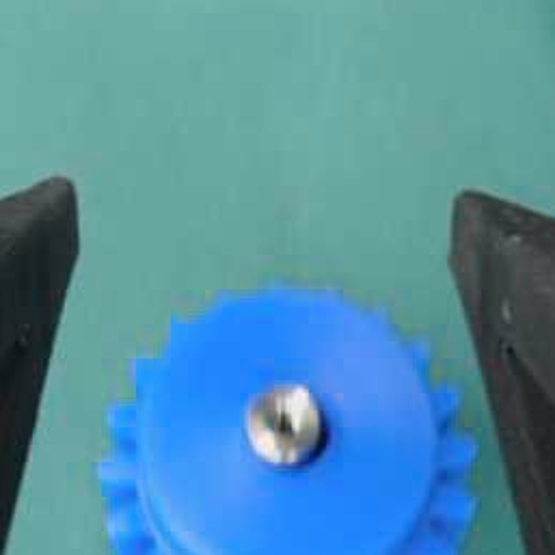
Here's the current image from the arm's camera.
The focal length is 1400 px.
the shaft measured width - 1.2 cm
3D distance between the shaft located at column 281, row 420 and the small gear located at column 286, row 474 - 0.9 cm
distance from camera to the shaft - 22.4 cm
